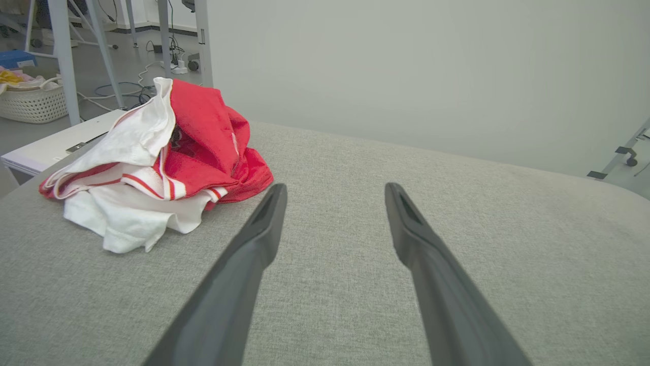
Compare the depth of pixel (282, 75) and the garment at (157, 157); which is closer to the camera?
garment at (157, 157)

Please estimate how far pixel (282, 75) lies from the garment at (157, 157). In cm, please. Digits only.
47.3

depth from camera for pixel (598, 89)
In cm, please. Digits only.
58.7

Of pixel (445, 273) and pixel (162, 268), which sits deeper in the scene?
pixel (162, 268)

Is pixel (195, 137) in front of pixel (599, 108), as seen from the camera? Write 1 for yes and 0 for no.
1

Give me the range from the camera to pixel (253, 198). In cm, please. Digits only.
27.5

